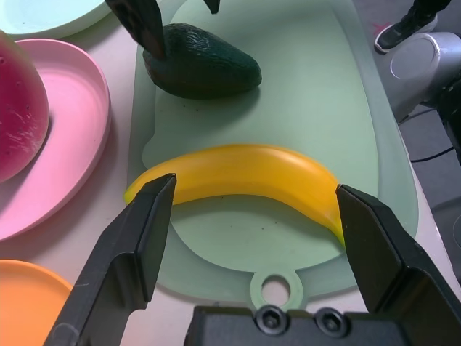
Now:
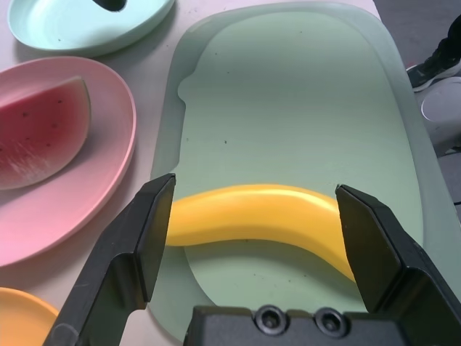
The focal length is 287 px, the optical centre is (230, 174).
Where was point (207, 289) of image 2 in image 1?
[189, 243]
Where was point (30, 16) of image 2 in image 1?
out of view
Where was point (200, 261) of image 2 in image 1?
[180, 219]
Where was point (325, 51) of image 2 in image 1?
[288, 14]
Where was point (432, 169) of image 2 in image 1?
[389, 118]
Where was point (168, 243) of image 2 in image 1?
hidden
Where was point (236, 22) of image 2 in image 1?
out of view
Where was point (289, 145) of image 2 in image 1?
[257, 107]
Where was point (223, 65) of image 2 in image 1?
hidden
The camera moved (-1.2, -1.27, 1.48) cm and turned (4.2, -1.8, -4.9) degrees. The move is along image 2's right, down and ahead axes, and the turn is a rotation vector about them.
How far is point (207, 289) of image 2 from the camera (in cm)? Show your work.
Match in image 1: (189, 243)
Lens distortion: small
Corrected for the turn = (189, 243) rotated by (-4.2, 1.8, 4.9) degrees = (191, 262)
Parallax in y = 262 - 289 = -27 px
Pixels from centre = 262 - 174 = 88 px
Depth = (focal length × move down - pixels from centre × move ahead) / parallax = (287 × (-1.27) - 88 × 1.48) / (-27) = (-364.49 - 130.24) / (-27) = -494.73 / (-27) = 18.3 cm
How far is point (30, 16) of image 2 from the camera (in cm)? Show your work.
Match in image 1: out of view, so can't triangulate
Depth by eye ≈ 32.3 cm
